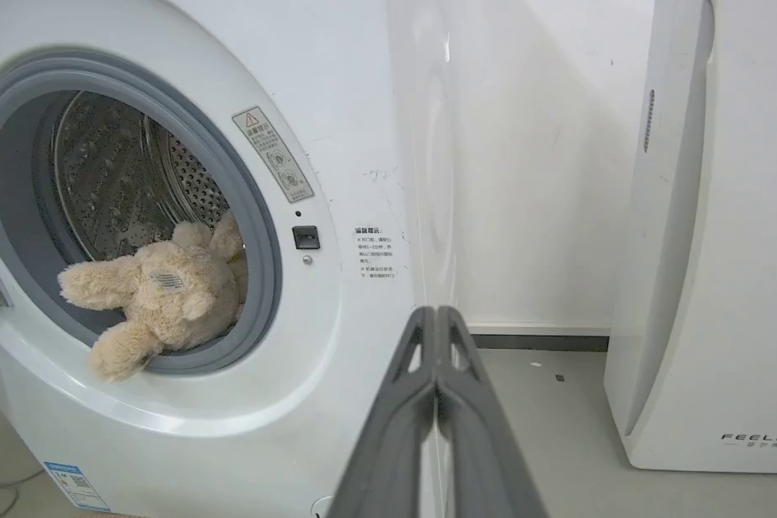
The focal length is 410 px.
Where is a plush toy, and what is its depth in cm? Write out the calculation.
Location: (172, 285)
Endpoints: (144, 246), (183, 348)
Size in pixels = √((183 − 144)² + (348 − 246)²) = 109 px
Physical size ≈ 12.9 cm
Depth = focal length × physical size ÷ size in pixels = 410 × 12.9 ÷ 109 = 48.5 cm
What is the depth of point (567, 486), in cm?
66.1
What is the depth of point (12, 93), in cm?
34.5
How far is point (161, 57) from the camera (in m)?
0.317
